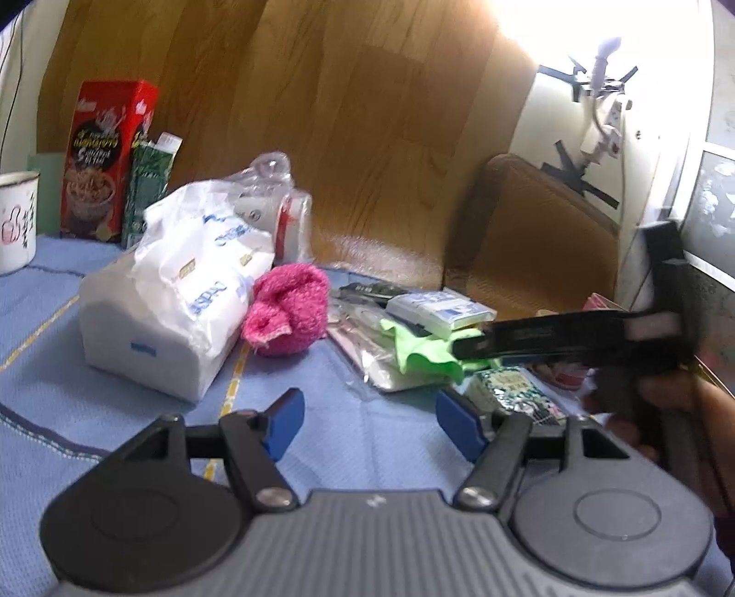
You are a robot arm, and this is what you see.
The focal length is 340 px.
Of point (396, 33) and point (494, 135), nearest the camera position is point (396, 33).
Of point (405, 423) and point (93, 281), nearest the camera position is point (93, 281).
Of point (214, 80) and point (491, 183), nearest the camera position is point (214, 80).
Seen from the camera, point (237, 56) lies at a depth of 33 centimetres.
Straight-line distance, point (214, 80) to point (491, 183): 43 centimetres.
